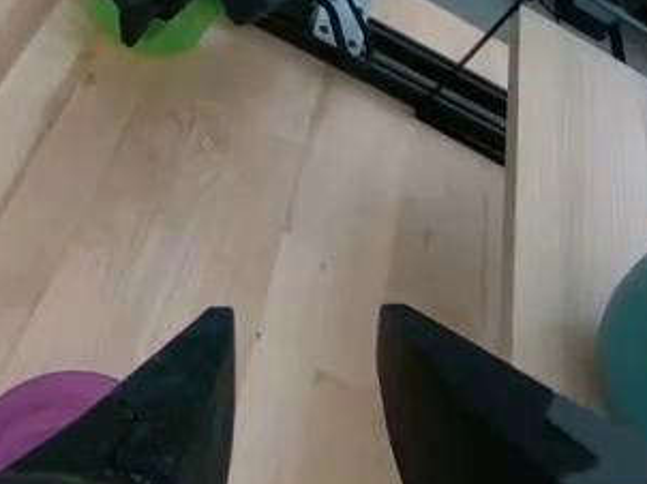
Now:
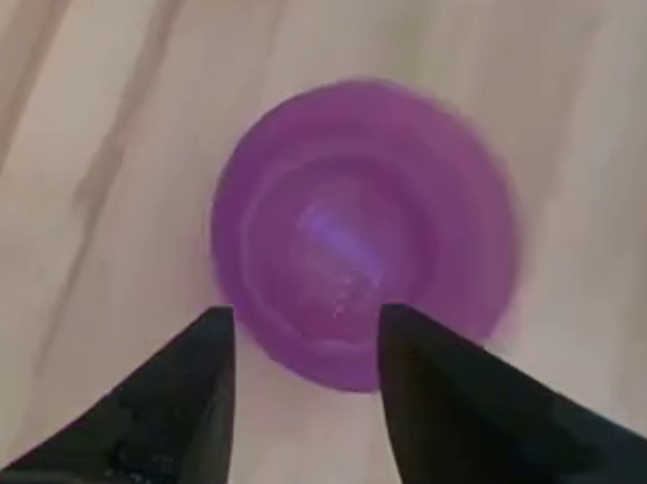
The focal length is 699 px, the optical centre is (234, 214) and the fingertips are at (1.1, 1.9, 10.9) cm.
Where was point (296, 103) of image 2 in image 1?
[33, 384]
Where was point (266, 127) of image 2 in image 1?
[8, 400]
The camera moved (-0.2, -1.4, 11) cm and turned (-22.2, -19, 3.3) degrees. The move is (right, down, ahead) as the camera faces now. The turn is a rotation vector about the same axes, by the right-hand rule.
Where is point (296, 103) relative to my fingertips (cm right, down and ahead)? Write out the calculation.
In image 1: (33, 384)
Lens distortion: small, but there's too little parallax to triangulate reliably
Estimated depth ≈ 30.4 cm
Right of the camera = (x - centre x) · depth / focal length = (296 - 234) · 30.4 / 699 = 2.7 cm
Down from the camera = (y - centre y) · depth / focal length = (103 - 214) · 30.4 / 699 = -4.8 cm
Offset = (right, down, depth) - fingertips = (2.7, -4.8, 30.4) - (1.1, 1.9, 10.9) = (1.6, -6.7, 19.5) cm
If I closed now, would that point be between the fingertips? no
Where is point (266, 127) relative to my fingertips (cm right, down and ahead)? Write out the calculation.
In image 1: (8, 400)
Lens distortion: small, but there's too little parallax to triangulate reliably
Estimated depth ≈ 30.0 cm
Right of the camera = (x - centre x) · depth / focal length = (266 - 234) · 30.0 / 699 = 1.4 cm
Down from the camera = (y - centre y) · depth / focal length = (127 - 214) · 30.0 / 699 = -3.7 cm
Offset = (right, down, depth) - fingertips = (1.4, -3.7, 30.0) - (1.1, 1.9, 10.9) = (0.3, -5.6, 19.1) cm
If I closed now, would that point be between the fingertips? no
